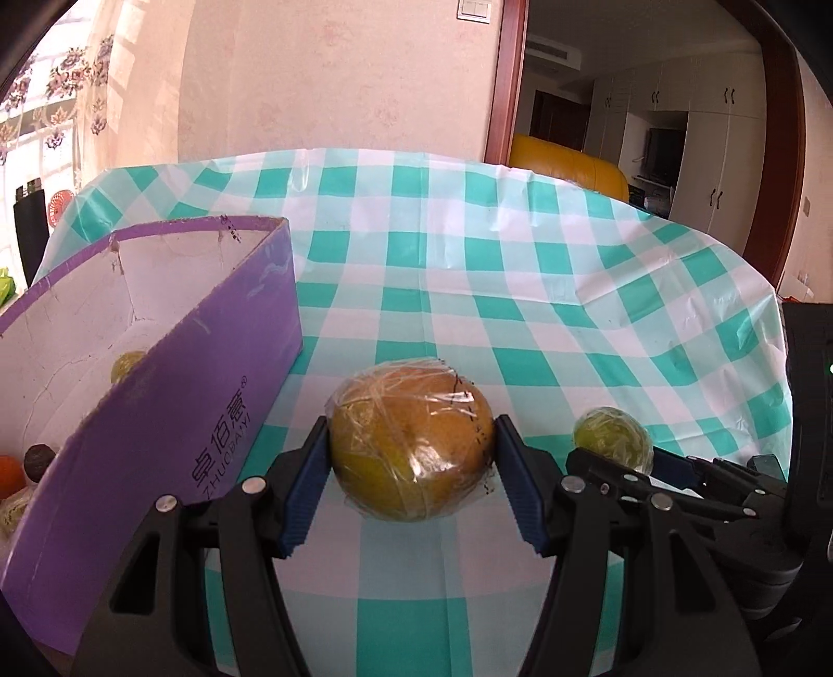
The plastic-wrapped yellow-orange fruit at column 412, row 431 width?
About 55 millimeters.
